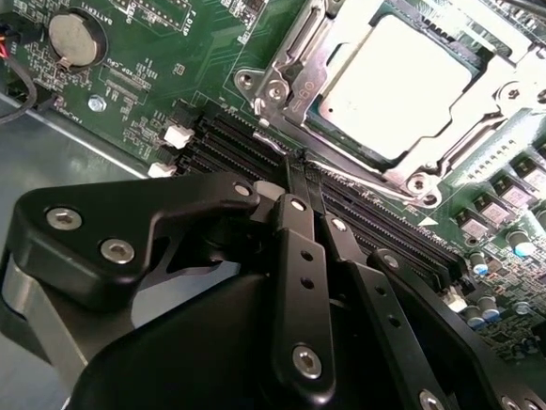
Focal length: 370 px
[request] In terms of depth, which comes first from the camera: the thin bright locking lever at 264,138 or the cpu cover at 299,53? Reply in plain English.
[reply] The cpu cover.
[request] How far into the scene is the coin cell battery at 74,35, counting from the camera, in centimetres? Reply in plain English.
[reply] Maybe 14.1 centimetres.
[request] What is the true 3D distance from the thin bright locking lever at 264,138 to the cpu cover at 299,53, in centimetres? Reply in plain English.
[reply] Somewhere around 3.9 centimetres.
[request] Need the closer of pixel 348,118 and pixel 59,221 to the camera. Reply in plain English.
[reply] pixel 59,221
[request] Estimate the camera's range to pixel 300,370. In centimetres, please. Reply in plain English.
[reply] Approximately 6.2 centimetres.
[request] What depth would a depth sensor at the camera report for the green motherboard at 166,33, in centimetres? Reply in plain English.
[reply] The depth is 14.2 centimetres.
[request] What distance is pixel 170,3 from the camera at, in centimetres? Reply in plain English.
[reply] Depth: 13.5 centimetres.
